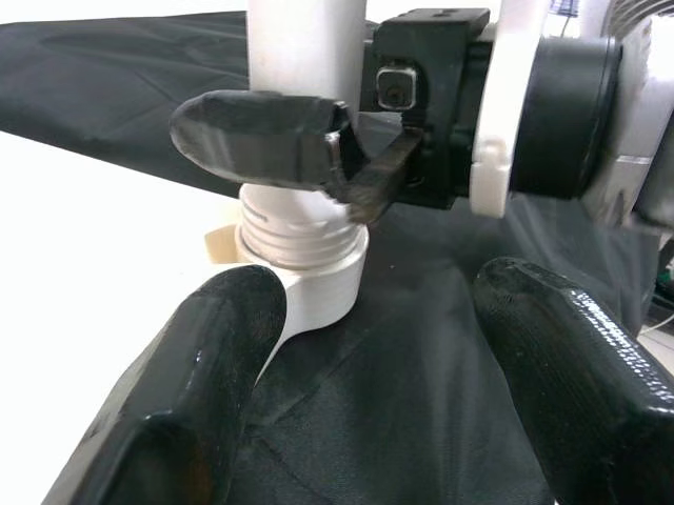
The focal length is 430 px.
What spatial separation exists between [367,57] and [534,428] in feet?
0.336

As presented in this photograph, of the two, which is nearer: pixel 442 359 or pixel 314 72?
pixel 314 72

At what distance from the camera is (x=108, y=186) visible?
0.223 meters

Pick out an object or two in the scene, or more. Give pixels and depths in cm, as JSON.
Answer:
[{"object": "corner socket", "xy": [315, 288], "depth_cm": 14.9}]

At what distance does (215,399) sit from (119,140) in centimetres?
25.5

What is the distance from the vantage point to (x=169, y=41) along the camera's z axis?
0.420 m

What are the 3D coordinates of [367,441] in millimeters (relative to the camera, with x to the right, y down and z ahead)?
(8, 58, 130)

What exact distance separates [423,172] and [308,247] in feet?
0.151

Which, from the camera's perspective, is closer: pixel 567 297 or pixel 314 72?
pixel 567 297

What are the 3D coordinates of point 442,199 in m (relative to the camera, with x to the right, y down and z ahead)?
(0.028, -0.014, 0.118)

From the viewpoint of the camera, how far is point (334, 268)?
148 millimetres

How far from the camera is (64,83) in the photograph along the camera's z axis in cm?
32.2

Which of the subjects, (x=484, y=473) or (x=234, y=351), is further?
(x=484, y=473)

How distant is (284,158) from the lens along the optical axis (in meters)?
0.096

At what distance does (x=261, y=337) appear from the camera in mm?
80

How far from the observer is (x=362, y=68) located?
12.4 cm

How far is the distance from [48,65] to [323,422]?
0.373 metres

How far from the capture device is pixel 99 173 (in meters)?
0.232
